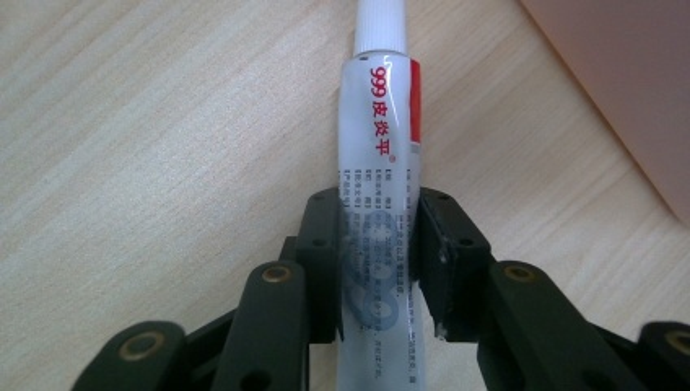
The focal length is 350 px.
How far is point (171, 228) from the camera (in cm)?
10.4
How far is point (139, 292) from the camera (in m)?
0.104
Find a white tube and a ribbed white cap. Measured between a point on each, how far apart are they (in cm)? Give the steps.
White tube: at (381, 346), depth ≈ 9.0 cm
Ribbed white cap: at (379, 33), depth ≈ 8.5 cm
Offset across the image ≈ 7.7 cm
Depth offset = 9.0 - 8.5 = 0.5 cm
Distance = √(offset across the image² + depth offset²) = √(7.7² + 0.5²) = 7.7 cm
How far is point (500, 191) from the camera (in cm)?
12.1
